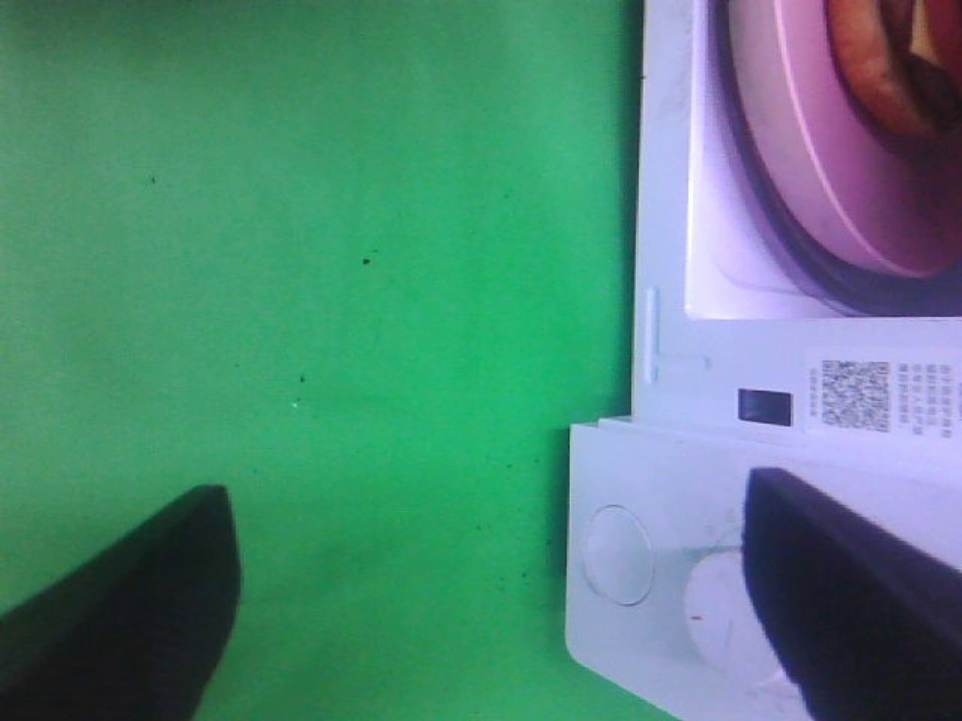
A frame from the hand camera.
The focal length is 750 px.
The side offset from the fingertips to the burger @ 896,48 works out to 19cm to the right.
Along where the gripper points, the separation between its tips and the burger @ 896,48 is 25cm.
